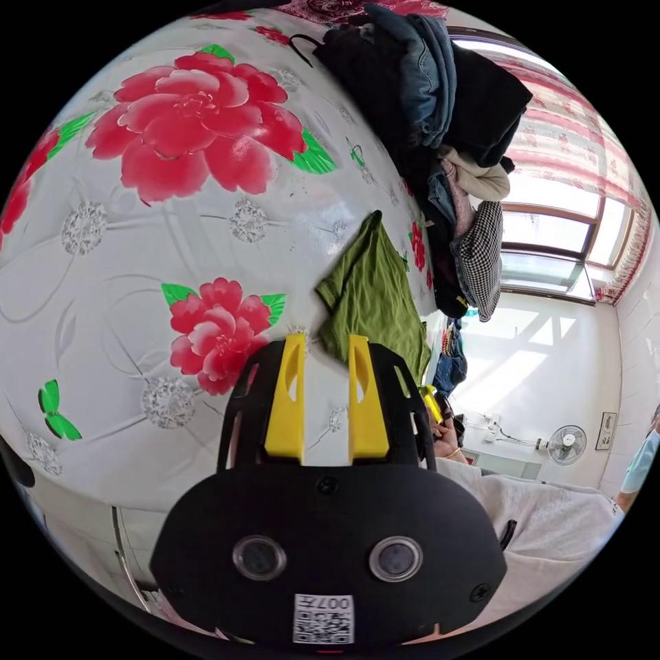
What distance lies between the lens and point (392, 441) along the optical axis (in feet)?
0.210

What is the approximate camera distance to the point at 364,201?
24.9 centimetres

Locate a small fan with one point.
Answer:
(567, 443)

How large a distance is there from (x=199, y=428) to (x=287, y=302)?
125 millimetres

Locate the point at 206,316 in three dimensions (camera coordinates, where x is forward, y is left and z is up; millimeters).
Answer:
(113, 84, 13)

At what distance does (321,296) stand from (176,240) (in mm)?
143

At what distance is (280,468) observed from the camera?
0.050m

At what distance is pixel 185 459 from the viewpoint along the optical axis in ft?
0.316

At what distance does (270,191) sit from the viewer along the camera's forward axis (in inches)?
5.25

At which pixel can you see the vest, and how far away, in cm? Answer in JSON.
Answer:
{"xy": [371, 295], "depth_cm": 27.6}

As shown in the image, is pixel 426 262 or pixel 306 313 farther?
pixel 426 262

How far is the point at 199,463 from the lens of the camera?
10.4 cm

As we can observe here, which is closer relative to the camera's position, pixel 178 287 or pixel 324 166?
pixel 178 287

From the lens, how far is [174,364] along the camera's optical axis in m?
0.097

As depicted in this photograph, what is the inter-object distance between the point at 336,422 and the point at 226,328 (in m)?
0.188

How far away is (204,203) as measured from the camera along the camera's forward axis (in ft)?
0.316

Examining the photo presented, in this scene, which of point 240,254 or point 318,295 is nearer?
point 240,254

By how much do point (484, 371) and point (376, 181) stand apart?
2304mm

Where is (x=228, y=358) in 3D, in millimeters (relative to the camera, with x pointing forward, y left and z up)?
(129, 75, -16)
